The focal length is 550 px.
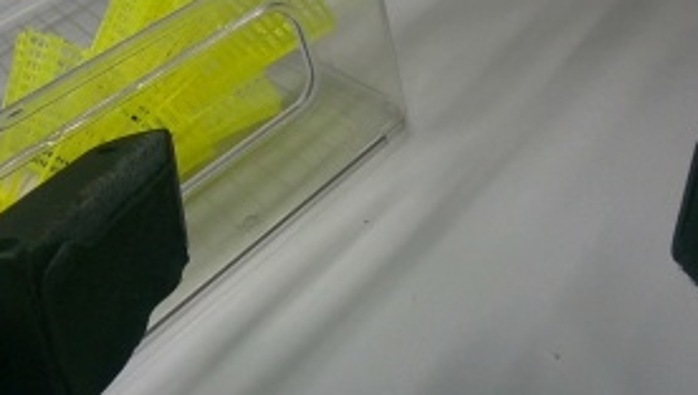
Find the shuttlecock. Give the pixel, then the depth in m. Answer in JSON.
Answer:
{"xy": [170, 67], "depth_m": 0.122}

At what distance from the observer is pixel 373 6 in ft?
0.52

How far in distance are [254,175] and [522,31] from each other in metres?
0.12

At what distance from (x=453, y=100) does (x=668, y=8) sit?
0.10 m

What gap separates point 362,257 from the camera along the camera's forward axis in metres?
0.17

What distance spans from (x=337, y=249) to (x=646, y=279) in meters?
0.09

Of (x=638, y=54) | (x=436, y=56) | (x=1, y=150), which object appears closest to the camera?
(x=1, y=150)

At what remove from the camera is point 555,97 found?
18.8 cm

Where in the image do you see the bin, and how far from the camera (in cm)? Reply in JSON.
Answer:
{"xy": [362, 67], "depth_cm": 17.1}

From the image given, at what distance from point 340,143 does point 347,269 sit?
5.3 centimetres

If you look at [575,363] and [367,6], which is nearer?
[575,363]

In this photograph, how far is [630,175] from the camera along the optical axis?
16.0 cm

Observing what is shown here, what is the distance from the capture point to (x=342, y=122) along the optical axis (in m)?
0.20

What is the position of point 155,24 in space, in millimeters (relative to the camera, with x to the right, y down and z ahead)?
(-40, -36, 117)

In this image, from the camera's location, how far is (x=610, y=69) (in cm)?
19.1

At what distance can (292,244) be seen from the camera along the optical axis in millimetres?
175

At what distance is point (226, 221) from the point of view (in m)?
0.19

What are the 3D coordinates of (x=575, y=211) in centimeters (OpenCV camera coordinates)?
(6.7, 0.4, 15.7)

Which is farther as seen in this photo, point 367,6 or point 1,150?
point 367,6
